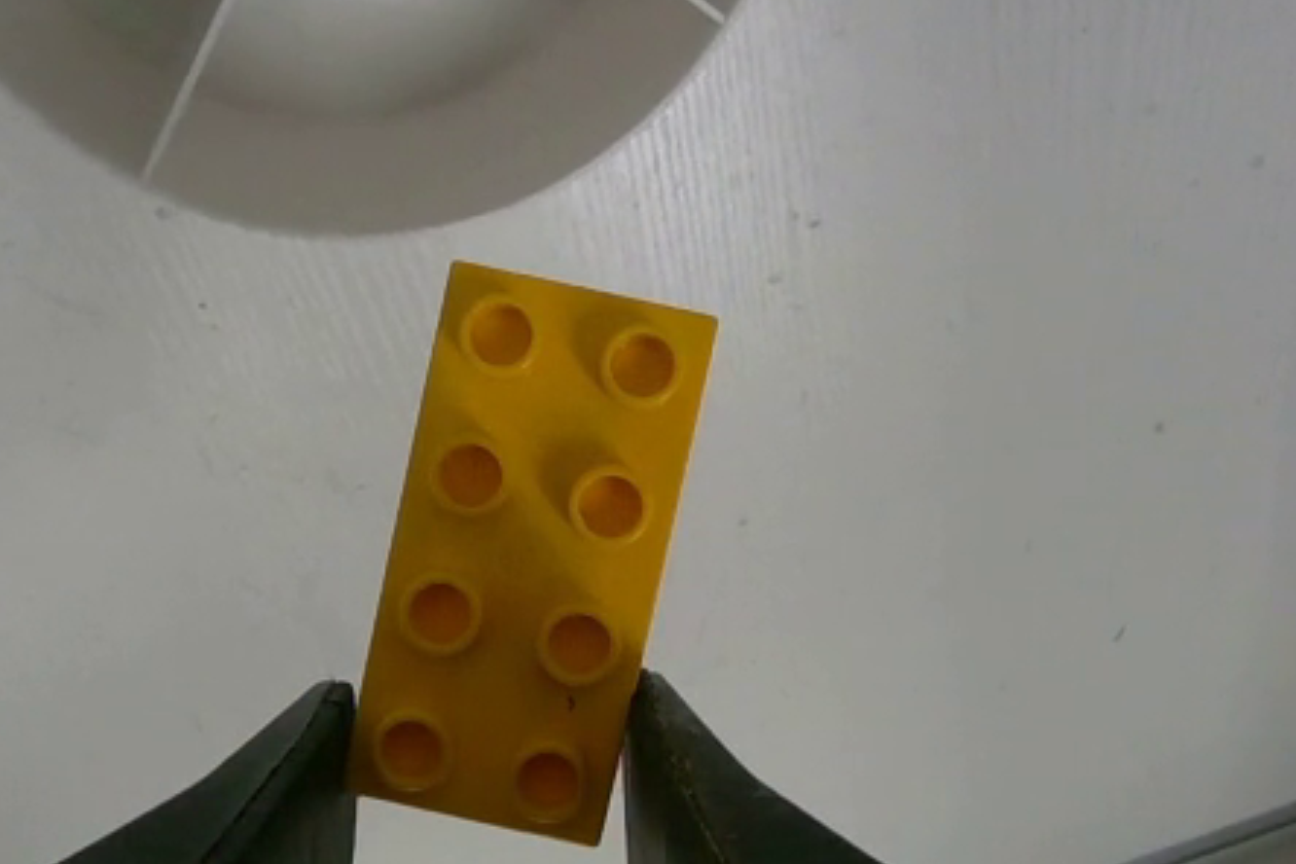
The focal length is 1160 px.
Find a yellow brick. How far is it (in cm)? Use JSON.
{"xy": [561, 398], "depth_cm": 13.1}
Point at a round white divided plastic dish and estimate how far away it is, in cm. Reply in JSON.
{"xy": [302, 33], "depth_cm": 27.2}
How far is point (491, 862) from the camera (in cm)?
46.4
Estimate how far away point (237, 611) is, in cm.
36.7
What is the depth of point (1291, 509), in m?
0.451
